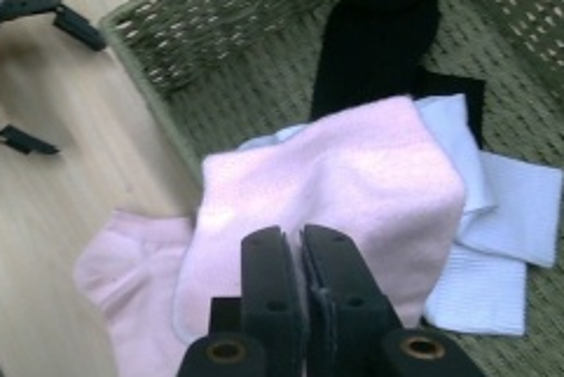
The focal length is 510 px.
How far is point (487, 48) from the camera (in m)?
0.369
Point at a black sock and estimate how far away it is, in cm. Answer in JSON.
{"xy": [380, 31], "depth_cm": 36.6}
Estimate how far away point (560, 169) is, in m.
0.342
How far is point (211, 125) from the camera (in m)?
0.381
